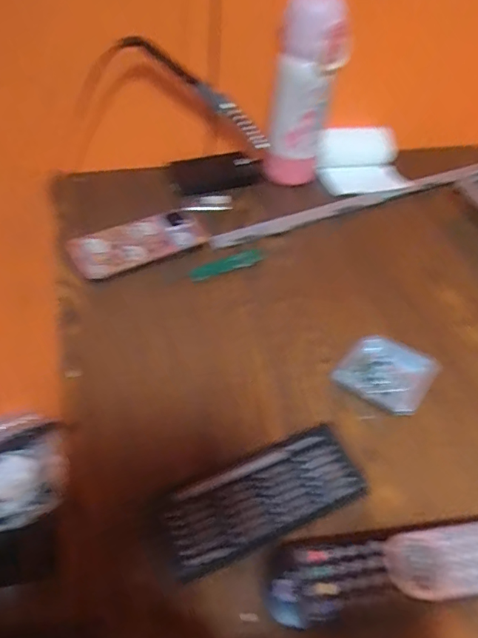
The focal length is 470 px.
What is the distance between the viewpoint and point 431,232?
1.838 feet

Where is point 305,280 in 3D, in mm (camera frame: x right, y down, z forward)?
(72, -42, 501)

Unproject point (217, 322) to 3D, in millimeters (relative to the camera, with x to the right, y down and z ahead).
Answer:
(-22, 3, 475)

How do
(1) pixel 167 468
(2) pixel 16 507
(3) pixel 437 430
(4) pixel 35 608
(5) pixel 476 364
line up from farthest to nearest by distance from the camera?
(2) pixel 16 507
(5) pixel 476 364
(3) pixel 437 430
(1) pixel 167 468
(4) pixel 35 608

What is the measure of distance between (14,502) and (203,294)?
0.616 meters

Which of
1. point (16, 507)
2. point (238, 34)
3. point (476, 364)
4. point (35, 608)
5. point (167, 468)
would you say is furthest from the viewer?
point (16, 507)

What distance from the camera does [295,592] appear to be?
29.4cm

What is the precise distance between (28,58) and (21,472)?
781 millimetres

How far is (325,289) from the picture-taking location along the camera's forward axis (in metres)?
0.492

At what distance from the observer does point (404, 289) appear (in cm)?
50.2

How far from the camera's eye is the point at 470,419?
1.353ft

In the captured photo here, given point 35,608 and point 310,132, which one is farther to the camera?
point 310,132

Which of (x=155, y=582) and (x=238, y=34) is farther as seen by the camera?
(x=238, y=34)

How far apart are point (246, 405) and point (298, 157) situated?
328 millimetres

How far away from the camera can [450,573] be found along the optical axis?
31.3 centimetres

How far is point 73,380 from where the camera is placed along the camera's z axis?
41.1cm

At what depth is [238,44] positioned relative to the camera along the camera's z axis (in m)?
0.535

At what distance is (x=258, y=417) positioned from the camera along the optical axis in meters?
0.396

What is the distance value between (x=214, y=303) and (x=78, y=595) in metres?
0.287

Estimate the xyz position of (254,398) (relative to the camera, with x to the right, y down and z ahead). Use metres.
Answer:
(0.014, 0.070, 0.411)

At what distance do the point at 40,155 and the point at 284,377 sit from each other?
36.5 cm

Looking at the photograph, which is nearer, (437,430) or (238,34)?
(437,430)

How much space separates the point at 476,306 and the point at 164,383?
341 mm
